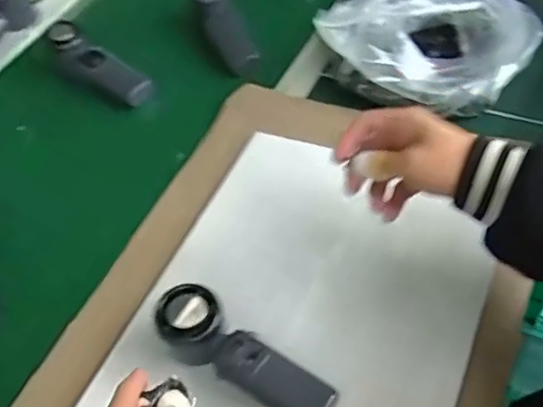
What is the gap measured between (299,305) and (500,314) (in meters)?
0.175

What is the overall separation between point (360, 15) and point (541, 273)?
367 millimetres

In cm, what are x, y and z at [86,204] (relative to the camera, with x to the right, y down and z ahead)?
(-23.4, 0.5, 79.7)

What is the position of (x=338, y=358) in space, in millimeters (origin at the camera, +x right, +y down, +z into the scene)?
(61, 139, 507)

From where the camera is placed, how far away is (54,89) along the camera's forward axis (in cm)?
77.7

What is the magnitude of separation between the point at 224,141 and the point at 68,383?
34.3 cm

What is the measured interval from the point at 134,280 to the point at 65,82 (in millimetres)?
262

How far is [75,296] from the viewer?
80.6cm

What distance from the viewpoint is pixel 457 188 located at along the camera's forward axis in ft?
1.519

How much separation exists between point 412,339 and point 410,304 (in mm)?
31

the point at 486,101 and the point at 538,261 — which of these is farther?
the point at 486,101

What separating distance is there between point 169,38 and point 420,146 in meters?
0.489

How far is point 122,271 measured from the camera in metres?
0.753

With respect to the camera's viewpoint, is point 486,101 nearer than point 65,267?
Yes

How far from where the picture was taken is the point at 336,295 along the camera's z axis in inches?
20.20

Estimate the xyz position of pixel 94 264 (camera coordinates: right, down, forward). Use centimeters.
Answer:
(-23.0, 8.4, 80.8)

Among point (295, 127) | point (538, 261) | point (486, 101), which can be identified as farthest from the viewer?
point (295, 127)

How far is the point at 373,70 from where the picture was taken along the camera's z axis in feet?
2.066

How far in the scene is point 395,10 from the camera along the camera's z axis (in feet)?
2.181

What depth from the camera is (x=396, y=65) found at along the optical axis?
633 millimetres

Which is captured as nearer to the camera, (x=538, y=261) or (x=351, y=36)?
(x=538, y=261)

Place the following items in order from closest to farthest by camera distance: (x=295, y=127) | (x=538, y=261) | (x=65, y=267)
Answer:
(x=538, y=261), (x=295, y=127), (x=65, y=267)

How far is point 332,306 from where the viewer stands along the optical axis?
51.3cm
